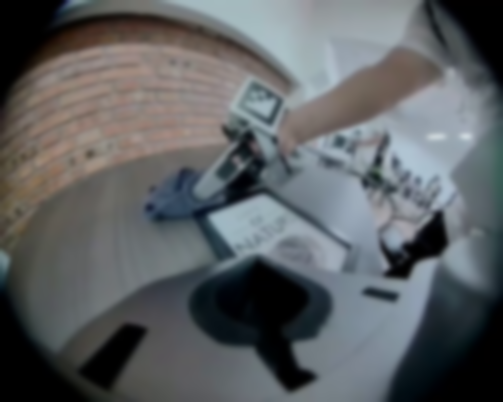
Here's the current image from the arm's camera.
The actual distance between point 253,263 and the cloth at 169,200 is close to fourteen centimetres.
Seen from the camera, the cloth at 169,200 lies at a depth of fifteen centimetres.
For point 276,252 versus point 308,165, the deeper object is point 308,165.
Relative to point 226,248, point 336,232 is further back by four centimetres.
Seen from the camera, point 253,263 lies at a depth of ten centimetres.
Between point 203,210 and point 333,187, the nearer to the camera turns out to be point 203,210.
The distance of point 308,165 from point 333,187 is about twenty-three centimetres.
